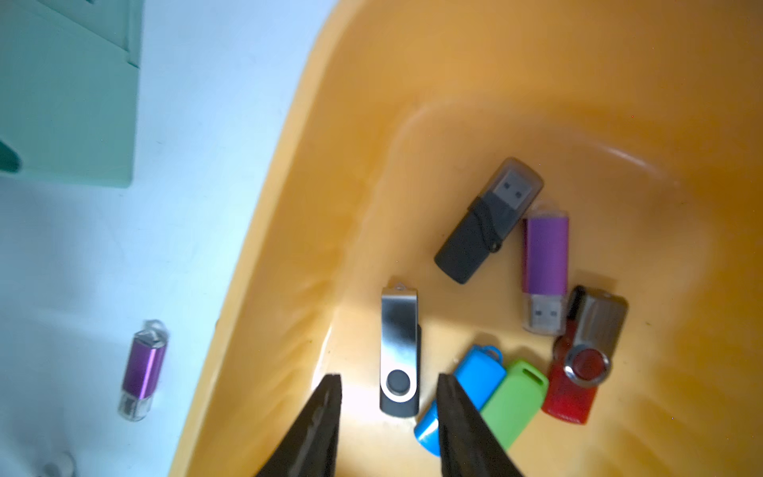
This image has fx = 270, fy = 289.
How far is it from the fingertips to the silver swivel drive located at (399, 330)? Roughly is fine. roughly 3 centimeters
